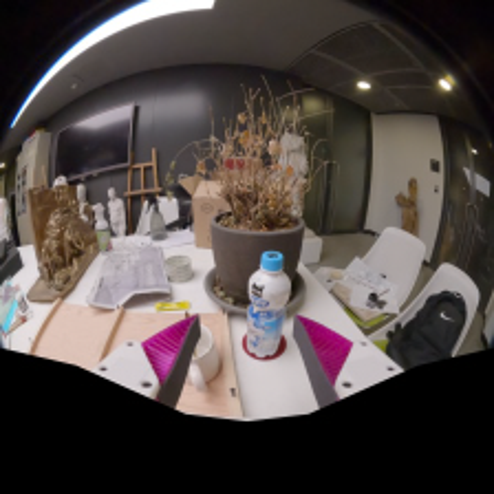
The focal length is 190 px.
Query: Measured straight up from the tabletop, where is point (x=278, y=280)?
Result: 17.8 cm
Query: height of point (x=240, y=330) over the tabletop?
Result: 0.0 cm
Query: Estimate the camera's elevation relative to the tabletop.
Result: 32.4 cm
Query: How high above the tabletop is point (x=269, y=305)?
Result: 14.2 cm
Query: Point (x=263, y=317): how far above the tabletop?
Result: 11.6 cm
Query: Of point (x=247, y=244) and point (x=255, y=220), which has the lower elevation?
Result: point (x=247, y=244)
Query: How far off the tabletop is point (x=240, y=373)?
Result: 0.0 cm
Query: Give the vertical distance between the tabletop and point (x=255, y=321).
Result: 10.4 cm
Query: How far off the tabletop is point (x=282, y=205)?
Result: 24.6 cm
